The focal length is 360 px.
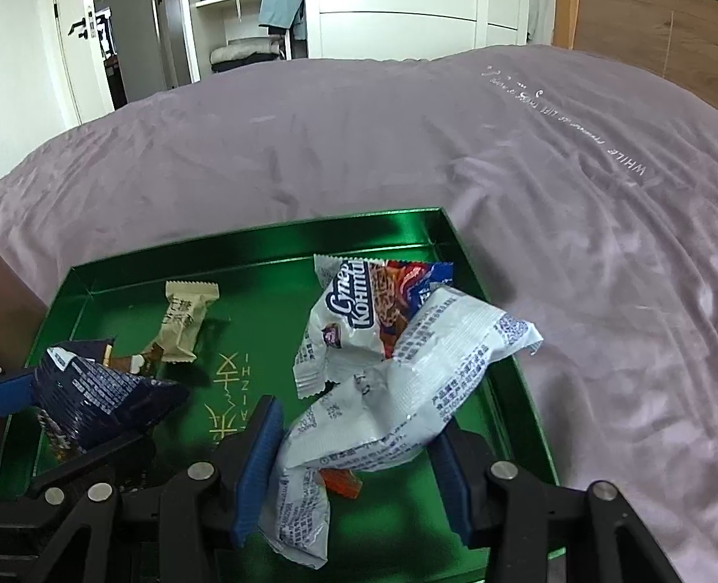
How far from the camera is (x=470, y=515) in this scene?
6.4cm

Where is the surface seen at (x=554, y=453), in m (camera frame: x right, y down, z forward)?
(0.090, 0.072, 0.132)

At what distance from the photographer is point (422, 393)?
8.9 centimetres

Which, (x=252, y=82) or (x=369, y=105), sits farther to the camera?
(x=252, y=82)

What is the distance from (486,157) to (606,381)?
0.788 ft

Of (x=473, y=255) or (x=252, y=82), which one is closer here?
(x=473, y=255)

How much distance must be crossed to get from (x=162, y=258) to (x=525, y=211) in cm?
27.8

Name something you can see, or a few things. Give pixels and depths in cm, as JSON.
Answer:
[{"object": "white crumpled packet", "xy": [420, 381], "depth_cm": 9.0}, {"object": "small orange-red wrapper", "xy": [342, 481], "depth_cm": 13.6}, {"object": "green tray", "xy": [270, 237], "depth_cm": 23.5}, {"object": "beige candy", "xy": [186, 323], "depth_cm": 18.7}, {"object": "purple bedspread", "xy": [621, 248], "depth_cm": 23.7}, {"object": "white-and-red wafer packet", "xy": [356, 312], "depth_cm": 16.6}]

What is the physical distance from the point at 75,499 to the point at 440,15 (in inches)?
61.18

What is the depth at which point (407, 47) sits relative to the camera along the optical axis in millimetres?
1137

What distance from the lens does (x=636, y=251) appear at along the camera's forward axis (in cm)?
23.5

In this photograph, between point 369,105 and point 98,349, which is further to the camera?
point 369,105

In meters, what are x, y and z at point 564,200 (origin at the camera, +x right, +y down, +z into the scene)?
(0.182, -0.083, 0.271)

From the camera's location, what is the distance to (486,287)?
202mm

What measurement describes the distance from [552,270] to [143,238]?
1.059 feet

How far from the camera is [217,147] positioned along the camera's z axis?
38.0 centimetres

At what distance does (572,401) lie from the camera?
5.80 inches

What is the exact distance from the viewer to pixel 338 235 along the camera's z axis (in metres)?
0.240
